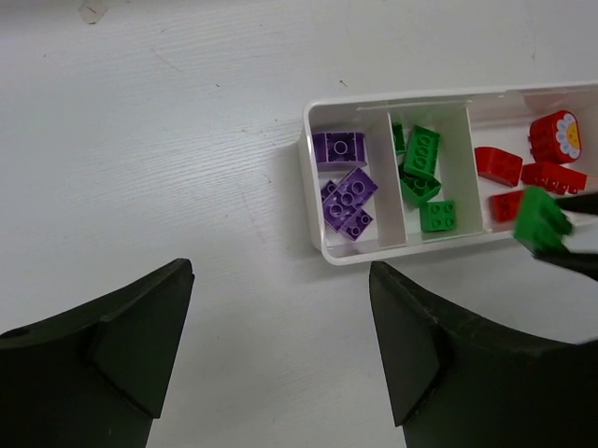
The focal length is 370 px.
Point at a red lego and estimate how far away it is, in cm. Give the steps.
Position in the image: (499, 165)
Edges: (492, 179), (501, 150)
Apparent size = sqrt((501 - 492)^2 + (179 - 150)^2) = 30 px
Real size ≈ 3.5 cm
Distance from the camera = focal length * real size / apparent size = 370 * 3.5 / 30 = 43.2 cm
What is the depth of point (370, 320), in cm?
40.9
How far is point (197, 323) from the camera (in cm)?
37.2
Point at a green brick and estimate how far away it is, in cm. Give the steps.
Position in the image: (436, 215)
Edges: (421, 217), (455, 215)
Apparent size = sqrt((455 - 421)^2 + (217 - 215)^2) = 34 px
Real size ≈ 3.8 cm
Distance from the camera = focal length * real size / apparent size = 370 * 3.8 / 34 = 41.4 cm
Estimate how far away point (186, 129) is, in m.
0.38
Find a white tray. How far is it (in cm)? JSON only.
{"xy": [492, 117], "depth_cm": 43.3}
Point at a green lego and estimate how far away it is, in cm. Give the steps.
Position in the image: (543, 226)
Edges: (538, 250), (551, 197)
Apparent size = sqrt((551 - 538)^2 + (250 - 197)^2) = 55 px
Real size ≈ 3.2 cm
Distance from the camera = focal length * real size / apparent size = 370 * 3.2 / 55 = 21.5 cm
